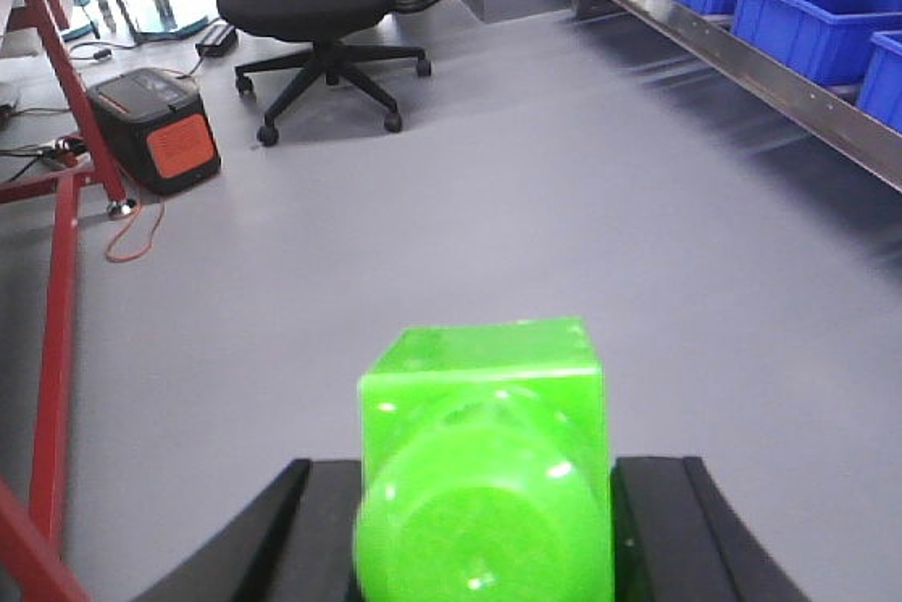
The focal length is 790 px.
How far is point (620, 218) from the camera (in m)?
2.011
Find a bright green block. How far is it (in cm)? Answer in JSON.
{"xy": [486, 533], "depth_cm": 8.4}
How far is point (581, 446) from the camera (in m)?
0.098
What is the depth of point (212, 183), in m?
2.239
